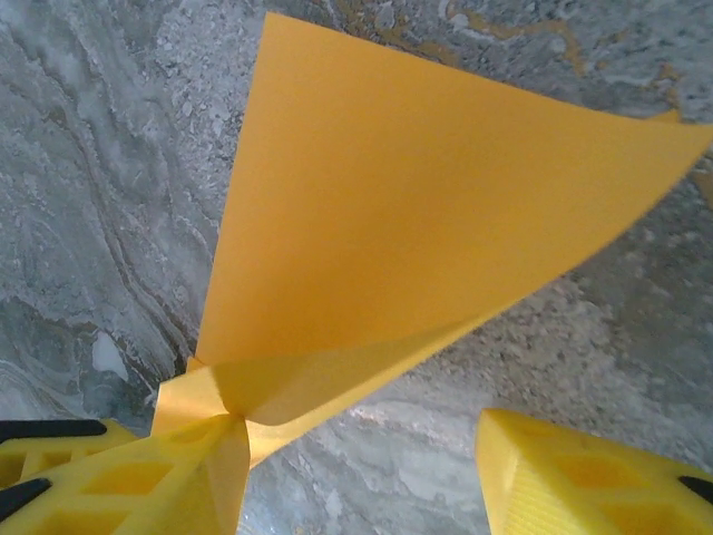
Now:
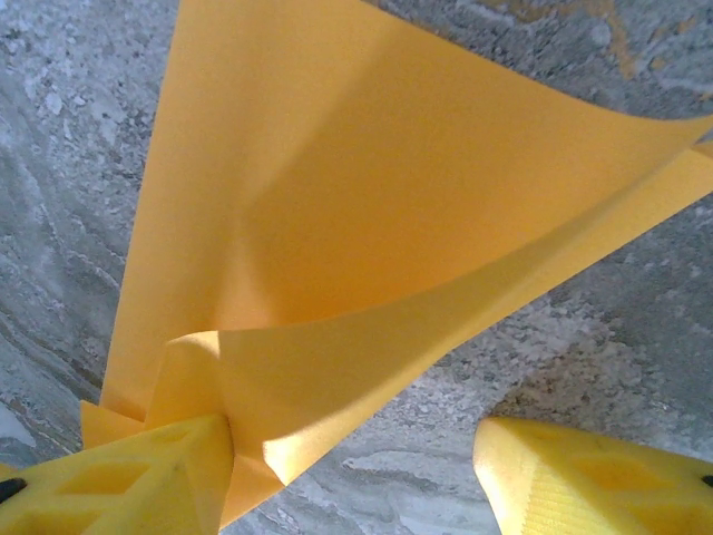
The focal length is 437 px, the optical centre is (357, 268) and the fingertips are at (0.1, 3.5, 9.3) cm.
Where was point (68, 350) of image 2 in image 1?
[163, 296]
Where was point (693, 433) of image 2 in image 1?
[663, 398]
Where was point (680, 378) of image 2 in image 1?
[647, 339]
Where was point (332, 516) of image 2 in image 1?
[342, 466]
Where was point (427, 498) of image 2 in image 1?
[423, 453]
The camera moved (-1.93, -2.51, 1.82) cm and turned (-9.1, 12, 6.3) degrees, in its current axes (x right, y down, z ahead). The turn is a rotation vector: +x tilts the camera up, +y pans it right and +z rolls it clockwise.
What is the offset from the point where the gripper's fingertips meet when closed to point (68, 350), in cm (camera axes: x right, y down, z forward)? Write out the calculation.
Same point in image 1: (163, 296)
Lens distortion: small
Without the rotation = (163, 296) rotated by (9.1, -12, -6.3) degrees = (42, 255)
Disparity in y = 255 - 350 = -95 px
Pixels from centre = 255 - 268 = -13 px
Depth = (focal length * move down - pixels from centre * move ahead) / disparity = (437 * (-2.51) - (-13) * 1.82) / (-95) = (-1096.87 - (-23.66)) / (-95) = -1073.21 / (-95) = 11.3 cm
Right of the camera: about -7.6 cm
Down from the camera: about 2.2 cm
Offset = (right, down, depth) - fingertips = (-7.6, 2.2, 11.3) - (0.1, 3.5, 9.3) = (-7.7, -1.3, 2.0) cm
Would closing now pinch that exact spot? no
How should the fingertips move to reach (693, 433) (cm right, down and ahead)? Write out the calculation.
Same point in image 1: (663, 398)
Lens distortion: small
Without the rotation = (663, 398) rotated by (9.1, -12, -6.3) degrees = (544, 290)
Disparity in x = 544 - 693 = -149 px
Pixels from centre = 544 - 357 = 187 px
Depth = (focal length * move right - pixels from centre * move ahead) / disparity = (437 * (-1.93) - 187 * 1.82) / (-149) = (-843.41 - 340.34) / (-149) = -1183.75 / (-149) = 7.9 cm
Right of the camera = (x - centre x) * depth / focal length = (693 - 357) * 7.9 / 437 = 6.1 cm
Down from the camera = (y - centre y) * depth / focal length = (433 - 268) * 7.9 / 437 = 3.0 cm
Offset = (right, down, depth) - fingertips = (6.1, 3.0, 7.9) - (0.1, 3.5, 9.3) = (6.0, -0.5, -1.4) cm
Would closing now pinch that exact spot? no
